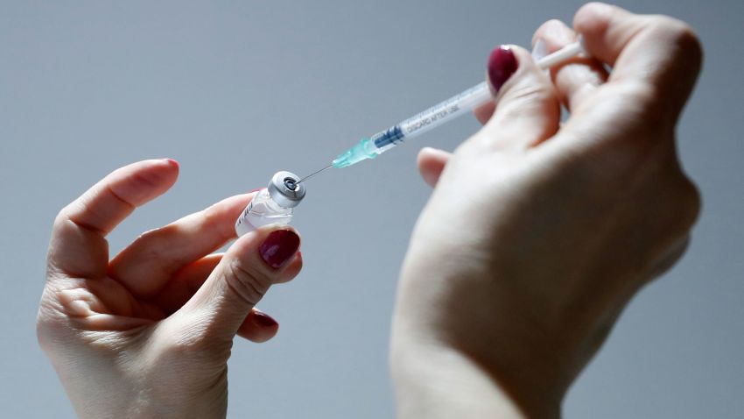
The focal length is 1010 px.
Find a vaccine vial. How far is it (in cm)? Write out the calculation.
Pixel: (272, 203)
Opposite edges: (237, 233), (298, 181)
Apparent span = √((298 - 237)² + (233 - 181)²) = 80 px
Real span ≈ 3.0 cm
Depth = focal length × real span / apparent span = 1010 × 3.0 / 80 = 37.9 cm
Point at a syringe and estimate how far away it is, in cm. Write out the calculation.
Pixel: (437, 117)
Opposite edges: (303, 180), (581, 46)
Apparent span = √((581 - 303)² + (180 - 46)²) = 309 px
Real span ≈ 11.3 cm
Depth = focal length × real span / apparent span = 1010 × 11.3 / 309 = 36.9 cm
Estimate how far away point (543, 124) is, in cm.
30.7
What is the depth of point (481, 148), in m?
0.306
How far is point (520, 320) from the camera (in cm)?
28.9
